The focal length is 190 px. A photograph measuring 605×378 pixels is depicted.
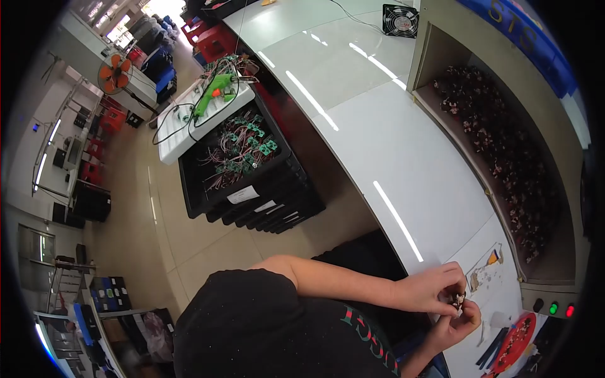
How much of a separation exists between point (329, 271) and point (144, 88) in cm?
251.4

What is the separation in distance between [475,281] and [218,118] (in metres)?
0.723

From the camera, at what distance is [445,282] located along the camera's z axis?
0.200 m

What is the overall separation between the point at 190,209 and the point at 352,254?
42.0cm

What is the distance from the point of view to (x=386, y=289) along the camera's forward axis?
0.254m

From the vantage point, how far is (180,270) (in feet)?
4.164

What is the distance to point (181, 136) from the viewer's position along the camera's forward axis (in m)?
0.489

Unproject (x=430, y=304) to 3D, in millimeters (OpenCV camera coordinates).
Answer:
(198, 167, 208)

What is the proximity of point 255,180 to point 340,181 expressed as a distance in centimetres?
63.5

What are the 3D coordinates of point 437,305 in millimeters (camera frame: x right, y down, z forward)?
(209, 169, 202)

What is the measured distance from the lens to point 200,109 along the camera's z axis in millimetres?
458

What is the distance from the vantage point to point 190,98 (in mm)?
527

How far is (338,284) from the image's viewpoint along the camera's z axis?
27.7 centimetres

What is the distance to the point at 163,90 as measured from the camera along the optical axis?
5.627ft

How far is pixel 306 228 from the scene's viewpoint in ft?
3.470

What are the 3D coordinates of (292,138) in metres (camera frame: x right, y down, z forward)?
(-0.048, -0.336, 1.125)

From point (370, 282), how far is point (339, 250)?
0.207 m
